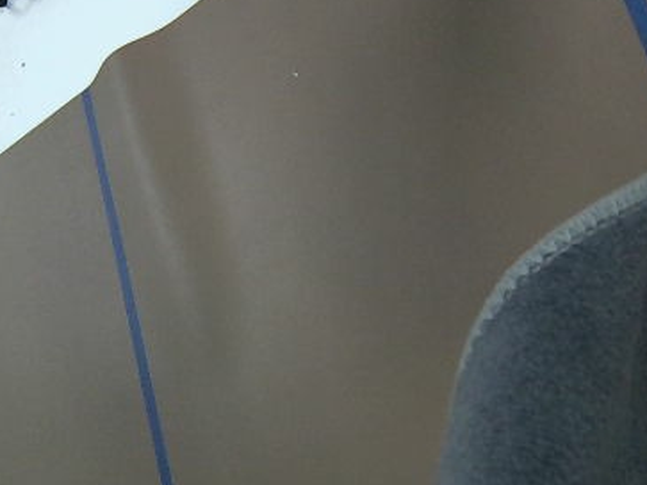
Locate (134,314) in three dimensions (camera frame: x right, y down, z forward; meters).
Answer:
(-0.135, 0.052, 0.612)

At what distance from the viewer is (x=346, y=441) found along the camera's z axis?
48.5 cm

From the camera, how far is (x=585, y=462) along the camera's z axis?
0.17 metres

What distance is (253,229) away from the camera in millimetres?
548

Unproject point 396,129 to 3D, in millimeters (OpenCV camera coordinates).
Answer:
(43, -67, 485)

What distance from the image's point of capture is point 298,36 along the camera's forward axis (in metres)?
0.54

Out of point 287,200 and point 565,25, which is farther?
point 287,200

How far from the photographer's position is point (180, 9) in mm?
772

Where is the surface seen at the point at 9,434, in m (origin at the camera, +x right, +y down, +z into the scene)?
(-0.251, 0.155, 0.691)

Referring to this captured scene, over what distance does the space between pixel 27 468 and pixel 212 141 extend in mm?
307

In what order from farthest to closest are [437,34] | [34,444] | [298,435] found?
[34,444] > [298,435] > [437,34]

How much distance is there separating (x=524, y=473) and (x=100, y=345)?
512 millimetres

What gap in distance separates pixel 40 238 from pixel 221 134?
0.21m

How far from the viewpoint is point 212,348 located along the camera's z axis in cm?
56.1

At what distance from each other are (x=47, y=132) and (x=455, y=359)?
41.5 cm

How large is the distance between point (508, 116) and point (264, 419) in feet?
0.80

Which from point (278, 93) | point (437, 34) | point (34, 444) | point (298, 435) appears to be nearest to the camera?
point (437, 34)

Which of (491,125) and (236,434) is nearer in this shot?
(491,125)

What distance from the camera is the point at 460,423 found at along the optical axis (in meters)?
0.18

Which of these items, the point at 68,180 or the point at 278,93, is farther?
the point at 68,180

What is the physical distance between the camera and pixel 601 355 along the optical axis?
0.17m

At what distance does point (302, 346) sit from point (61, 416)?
24.3 cm

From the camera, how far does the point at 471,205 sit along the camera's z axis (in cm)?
44.9
